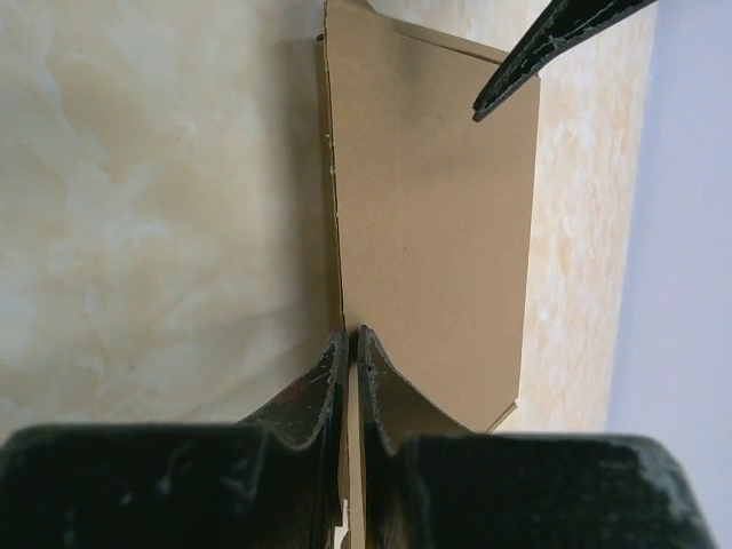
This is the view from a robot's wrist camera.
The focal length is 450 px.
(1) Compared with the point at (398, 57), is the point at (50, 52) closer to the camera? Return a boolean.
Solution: True
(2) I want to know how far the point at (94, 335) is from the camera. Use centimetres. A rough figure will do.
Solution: Roughly 12 centimeters.
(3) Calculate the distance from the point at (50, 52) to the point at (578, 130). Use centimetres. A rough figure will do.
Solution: Roughly 39 centimeters.
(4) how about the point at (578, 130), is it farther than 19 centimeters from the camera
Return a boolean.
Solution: True
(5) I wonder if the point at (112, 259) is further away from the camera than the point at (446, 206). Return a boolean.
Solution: False
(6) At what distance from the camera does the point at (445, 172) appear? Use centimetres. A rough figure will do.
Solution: Roughly 21 centimeters.
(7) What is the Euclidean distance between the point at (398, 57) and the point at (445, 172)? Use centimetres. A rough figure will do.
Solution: Roughly 6 centimeters.
